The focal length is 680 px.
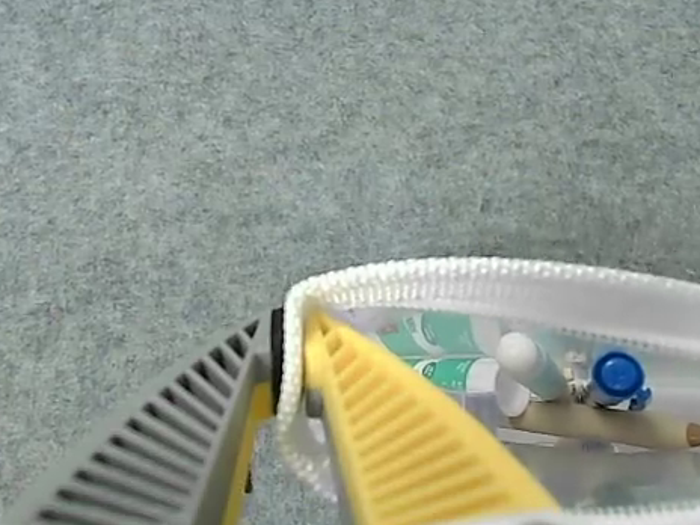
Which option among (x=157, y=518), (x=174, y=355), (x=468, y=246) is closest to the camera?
(x=157, y=518)

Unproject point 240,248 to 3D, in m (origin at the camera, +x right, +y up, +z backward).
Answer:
(-0.054, 0.007, -0.335)

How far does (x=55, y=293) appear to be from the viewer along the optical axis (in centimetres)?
31.9

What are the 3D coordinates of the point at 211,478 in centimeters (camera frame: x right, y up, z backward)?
(-1.8, -2.8, -9.1)

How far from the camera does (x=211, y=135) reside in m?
0.356

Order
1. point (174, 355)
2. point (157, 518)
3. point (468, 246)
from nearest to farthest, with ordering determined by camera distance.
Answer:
point (157, 518), point (174, 355), point (468, 246)

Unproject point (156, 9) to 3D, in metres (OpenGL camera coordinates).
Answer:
(-0.110, 0.144, -0.380)

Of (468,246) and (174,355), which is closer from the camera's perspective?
(174,355)

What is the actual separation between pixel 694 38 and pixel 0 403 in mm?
420

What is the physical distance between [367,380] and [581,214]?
0.897ft

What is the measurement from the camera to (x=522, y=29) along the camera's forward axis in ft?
1.307

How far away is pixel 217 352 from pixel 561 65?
33.3 centimetres

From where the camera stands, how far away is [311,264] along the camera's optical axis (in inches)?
13.24

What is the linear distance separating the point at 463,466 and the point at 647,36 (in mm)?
383

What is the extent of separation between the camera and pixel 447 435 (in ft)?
0.329

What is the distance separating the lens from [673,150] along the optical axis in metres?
0.378

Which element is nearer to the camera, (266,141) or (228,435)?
(228,435)

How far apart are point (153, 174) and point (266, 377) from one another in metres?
0.247

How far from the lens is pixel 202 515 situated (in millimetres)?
87

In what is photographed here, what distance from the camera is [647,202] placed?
0.366m

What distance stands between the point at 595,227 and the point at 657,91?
0.320 ft

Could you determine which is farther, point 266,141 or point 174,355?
point 266,141

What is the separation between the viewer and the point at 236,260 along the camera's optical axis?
33.3cm
